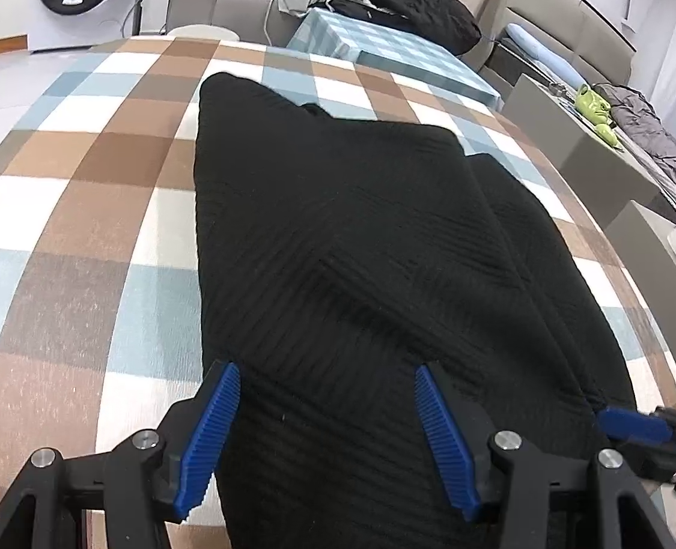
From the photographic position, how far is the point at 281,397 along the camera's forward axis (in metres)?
0.155

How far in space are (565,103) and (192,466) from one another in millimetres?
1221

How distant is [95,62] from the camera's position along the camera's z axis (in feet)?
1.012

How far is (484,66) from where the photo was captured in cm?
232.3

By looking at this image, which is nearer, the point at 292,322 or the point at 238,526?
the point at 238,526

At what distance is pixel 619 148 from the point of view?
0.830 metres

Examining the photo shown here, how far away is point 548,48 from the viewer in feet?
7.490

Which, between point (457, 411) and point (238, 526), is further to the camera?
point (238, 526)

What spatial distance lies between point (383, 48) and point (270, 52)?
2.584 ft

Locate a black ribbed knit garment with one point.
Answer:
(367, 266)

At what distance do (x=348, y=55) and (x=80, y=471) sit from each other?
3.807 feet

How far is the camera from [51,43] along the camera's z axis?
3.789 ft

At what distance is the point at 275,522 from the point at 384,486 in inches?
1.98

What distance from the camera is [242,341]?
0.161 meters

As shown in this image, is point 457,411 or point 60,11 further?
point 60,11

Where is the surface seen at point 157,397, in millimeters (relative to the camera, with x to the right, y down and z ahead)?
(-80, 55, 145)

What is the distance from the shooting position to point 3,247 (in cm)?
15.2

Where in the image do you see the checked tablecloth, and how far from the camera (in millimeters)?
[54, 230], 174 millimeters

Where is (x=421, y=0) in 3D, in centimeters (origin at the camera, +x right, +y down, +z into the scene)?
(41.6, -131.3, 139.7)
